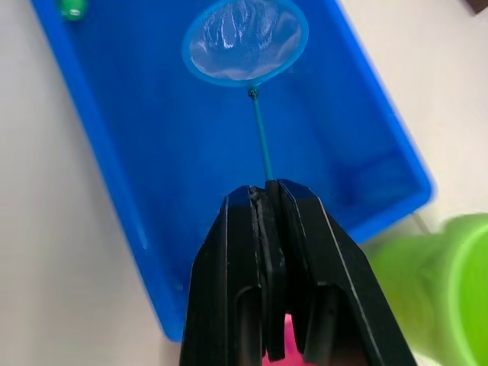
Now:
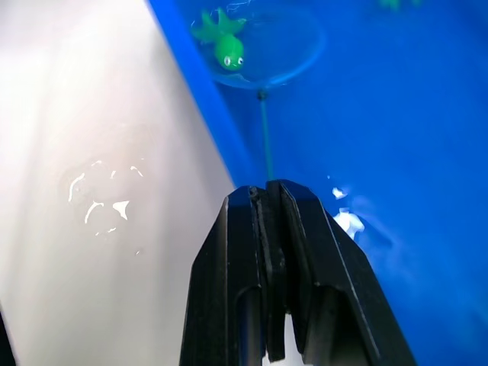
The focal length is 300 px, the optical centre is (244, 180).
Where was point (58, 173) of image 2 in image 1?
out of view
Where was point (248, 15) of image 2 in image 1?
out of view
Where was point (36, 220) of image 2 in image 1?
out of view
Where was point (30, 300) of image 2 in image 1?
out of view
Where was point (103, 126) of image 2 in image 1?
out of view
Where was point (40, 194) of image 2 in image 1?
out of view
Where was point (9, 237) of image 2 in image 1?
out of view
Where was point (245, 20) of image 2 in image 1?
out of view
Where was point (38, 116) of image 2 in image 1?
out of view
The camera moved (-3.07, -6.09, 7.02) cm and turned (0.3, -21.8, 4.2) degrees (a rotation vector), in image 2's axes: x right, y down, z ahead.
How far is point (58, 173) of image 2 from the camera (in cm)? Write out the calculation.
Match in image 1: out of view, so can't triangulate
Estimated depth ~ 19.7 cm
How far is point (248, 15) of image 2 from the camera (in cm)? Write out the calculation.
Match in image 1: out of view, so can't triangulate
Estimated depth ~ 17.8 cm
